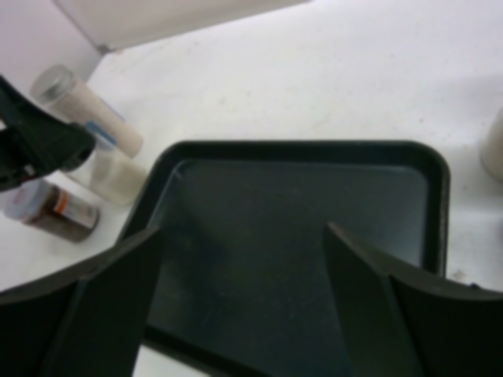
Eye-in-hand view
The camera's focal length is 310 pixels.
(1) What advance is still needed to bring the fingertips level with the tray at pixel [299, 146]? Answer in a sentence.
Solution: Along the tool axis, the tray at pixel [299, 146] sits beyond the tool tip by 0.173 meters.
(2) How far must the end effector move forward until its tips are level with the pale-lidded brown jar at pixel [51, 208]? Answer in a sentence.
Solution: Measured along the approach axis, the fingertips are short of the pale-lidded brown jar at pixel [51, 208] by 0.151 meters.
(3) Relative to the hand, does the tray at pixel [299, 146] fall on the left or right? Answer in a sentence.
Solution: To reach the tray at pixel [299, 146], the hand has to go right.
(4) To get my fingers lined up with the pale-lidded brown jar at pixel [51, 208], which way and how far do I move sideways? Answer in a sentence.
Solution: Taken left-right from the claw, the pale-lidded brown jar at pixel [51, 208] is located 0.247 meters left.
